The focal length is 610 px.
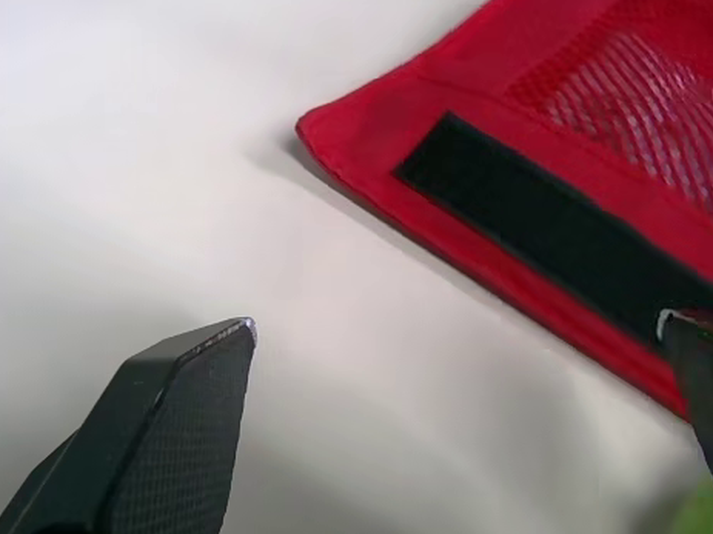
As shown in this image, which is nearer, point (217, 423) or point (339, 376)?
point (217, 423)

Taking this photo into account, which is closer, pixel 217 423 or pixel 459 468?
pixel 217 423

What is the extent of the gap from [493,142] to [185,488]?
0.114 m

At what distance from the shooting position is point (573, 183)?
14.6 centimetres

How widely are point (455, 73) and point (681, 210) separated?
2.80 inches

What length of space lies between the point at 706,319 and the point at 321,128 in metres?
0.104

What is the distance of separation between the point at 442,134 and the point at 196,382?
3.98 inches

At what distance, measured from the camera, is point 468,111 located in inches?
6.28

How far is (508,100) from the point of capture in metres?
0.162

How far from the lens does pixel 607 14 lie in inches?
7.55

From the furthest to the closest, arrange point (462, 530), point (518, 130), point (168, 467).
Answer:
point (518, 130) → point (462, 530) → point (168, 467)

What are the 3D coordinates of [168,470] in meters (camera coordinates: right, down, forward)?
(-0.021, 0.023, 0.069)

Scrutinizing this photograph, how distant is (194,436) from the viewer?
7.7 centimetres

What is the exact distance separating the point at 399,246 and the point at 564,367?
0.159ft

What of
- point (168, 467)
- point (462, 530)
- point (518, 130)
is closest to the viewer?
point (168, 467)

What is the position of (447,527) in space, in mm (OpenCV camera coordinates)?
(17, 49, 113)

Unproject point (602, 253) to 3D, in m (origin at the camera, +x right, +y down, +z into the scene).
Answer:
(0.058, -0.003, 0.137)

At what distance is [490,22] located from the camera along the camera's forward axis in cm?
18.8

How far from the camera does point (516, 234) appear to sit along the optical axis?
14.1 centimetres

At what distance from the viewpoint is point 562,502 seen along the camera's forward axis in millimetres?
117

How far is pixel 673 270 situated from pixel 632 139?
1.57 inches

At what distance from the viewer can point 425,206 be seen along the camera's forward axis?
14.7 cm
